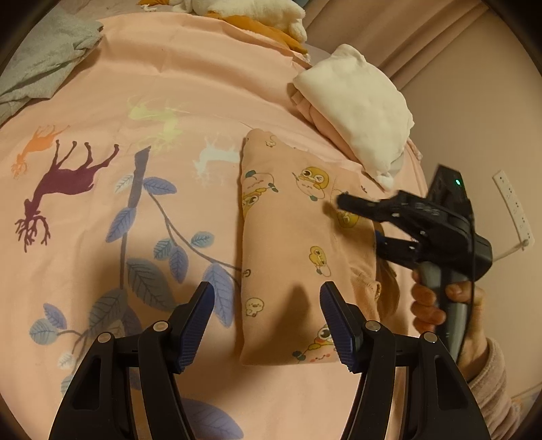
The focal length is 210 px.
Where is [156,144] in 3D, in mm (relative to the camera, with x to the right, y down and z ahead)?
(-113, -86, 171)

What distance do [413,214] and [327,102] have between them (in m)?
0.26

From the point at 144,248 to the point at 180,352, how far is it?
0.302ft

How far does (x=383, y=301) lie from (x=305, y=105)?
341 millimetres

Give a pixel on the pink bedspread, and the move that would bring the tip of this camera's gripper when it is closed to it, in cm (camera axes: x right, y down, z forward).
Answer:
[101, 189], offset (-13.8, -6.9, -0.4)

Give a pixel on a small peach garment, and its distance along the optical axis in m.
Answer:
[288,250], 0.152 m

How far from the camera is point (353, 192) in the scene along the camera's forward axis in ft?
0.83

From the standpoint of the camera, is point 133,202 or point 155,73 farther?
point 155,73

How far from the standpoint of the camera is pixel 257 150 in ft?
0.69

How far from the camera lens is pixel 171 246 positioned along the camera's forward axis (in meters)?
0.14

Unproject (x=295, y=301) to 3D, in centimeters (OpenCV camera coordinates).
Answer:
(1.7, 4.6, 13.2)

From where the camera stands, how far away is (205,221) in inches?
6.55

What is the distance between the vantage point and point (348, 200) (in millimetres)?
190

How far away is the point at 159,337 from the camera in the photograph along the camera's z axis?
0.07m

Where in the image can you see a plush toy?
[257, 13]

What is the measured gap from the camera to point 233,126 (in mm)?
239

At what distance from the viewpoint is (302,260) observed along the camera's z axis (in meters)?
0.15

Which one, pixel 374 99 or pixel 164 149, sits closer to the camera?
pixel 164 149

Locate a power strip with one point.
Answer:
(515, 210)

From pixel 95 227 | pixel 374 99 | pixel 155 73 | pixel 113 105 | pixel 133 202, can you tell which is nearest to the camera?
pixel 95 227

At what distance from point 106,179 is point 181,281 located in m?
0.11
